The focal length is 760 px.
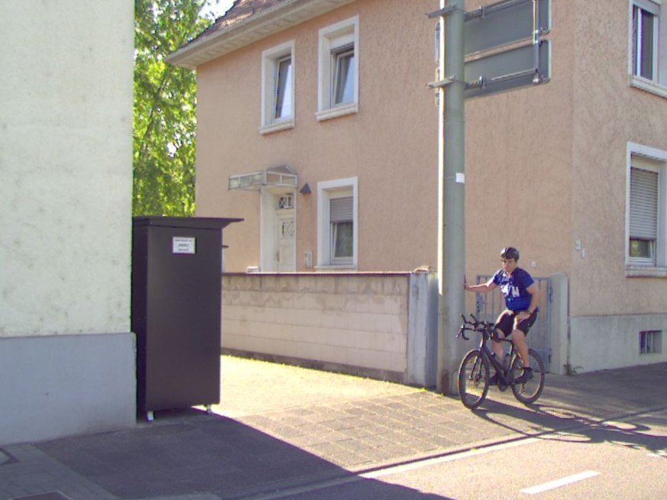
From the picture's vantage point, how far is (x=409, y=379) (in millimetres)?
10066

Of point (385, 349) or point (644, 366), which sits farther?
point (644, 366)

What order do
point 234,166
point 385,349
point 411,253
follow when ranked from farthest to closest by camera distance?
point 234,166, point 411,253, point 385,349

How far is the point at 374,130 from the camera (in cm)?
1567

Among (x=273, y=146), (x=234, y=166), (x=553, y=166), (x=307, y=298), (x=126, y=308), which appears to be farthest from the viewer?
(x=234, y=166)

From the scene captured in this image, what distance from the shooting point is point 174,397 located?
746 centimetres

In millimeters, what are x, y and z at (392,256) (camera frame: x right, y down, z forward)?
(1173, 132, 15285)

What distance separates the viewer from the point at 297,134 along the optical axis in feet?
58.0

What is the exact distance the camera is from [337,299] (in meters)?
11.2

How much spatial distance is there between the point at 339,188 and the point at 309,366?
20.2 ft

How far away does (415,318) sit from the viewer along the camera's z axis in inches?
394

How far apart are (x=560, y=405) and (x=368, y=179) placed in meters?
7.56

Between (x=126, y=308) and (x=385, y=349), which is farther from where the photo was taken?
(x=385, y=349)

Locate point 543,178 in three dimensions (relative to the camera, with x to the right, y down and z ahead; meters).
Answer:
(3.47, -1.14, 12.66)

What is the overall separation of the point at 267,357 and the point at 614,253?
6145mm

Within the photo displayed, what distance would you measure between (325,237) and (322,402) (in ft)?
28.4

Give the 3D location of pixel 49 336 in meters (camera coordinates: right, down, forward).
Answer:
(-2.50, 0.73, 6.62)

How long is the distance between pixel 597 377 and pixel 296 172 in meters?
8.54

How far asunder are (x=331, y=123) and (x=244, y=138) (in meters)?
3.34

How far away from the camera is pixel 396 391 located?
927 cm

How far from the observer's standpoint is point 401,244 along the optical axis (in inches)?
594

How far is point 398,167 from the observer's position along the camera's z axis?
15115 millimetres

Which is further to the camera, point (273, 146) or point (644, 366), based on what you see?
point (273, 146)
